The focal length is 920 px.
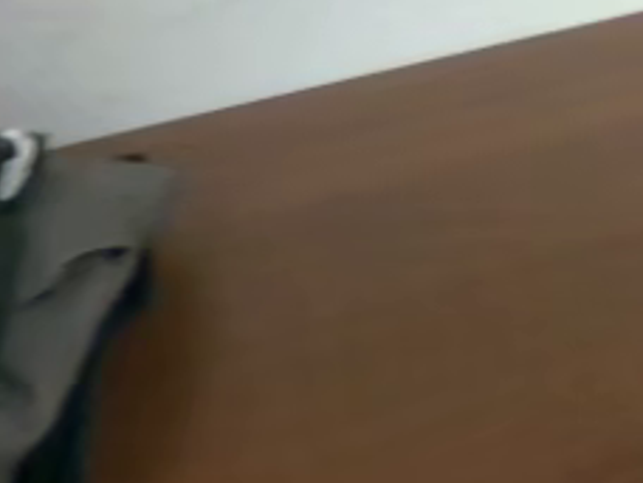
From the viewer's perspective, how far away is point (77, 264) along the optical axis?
36.4cm

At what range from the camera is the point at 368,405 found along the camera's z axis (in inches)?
14.27

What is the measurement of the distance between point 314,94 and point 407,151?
11.4cm

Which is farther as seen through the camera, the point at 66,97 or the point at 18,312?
the point at 66,97

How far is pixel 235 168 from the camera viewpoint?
1.795ft

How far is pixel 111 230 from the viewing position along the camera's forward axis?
1.264 ft

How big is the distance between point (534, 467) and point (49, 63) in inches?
16.48

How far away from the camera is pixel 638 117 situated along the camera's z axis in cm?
51.3

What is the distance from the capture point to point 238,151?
0.57 m

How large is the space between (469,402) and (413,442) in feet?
0.09

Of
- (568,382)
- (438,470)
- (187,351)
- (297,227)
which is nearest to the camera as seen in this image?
(438,470)

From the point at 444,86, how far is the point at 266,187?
150 millimetres

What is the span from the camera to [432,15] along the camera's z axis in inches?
24.38

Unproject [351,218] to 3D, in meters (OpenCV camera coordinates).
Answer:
(0.016, -0.012, 0.479)

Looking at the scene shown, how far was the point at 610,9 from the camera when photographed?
2.091ft

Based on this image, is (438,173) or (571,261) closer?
(571,261)

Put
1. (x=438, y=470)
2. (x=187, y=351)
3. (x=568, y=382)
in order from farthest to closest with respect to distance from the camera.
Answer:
(x=187, y=351) > (x=568, y=382) > (x=438, y=470)

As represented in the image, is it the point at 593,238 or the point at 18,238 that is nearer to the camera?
the point at 18,238

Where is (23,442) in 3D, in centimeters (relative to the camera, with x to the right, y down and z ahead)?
(-9.2, 6.2, 29.6)

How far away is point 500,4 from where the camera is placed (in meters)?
0.62

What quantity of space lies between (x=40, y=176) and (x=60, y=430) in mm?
128

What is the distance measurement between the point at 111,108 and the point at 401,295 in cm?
28.9

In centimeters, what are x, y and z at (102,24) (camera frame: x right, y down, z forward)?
(-14.0, -14.0, 58.8)
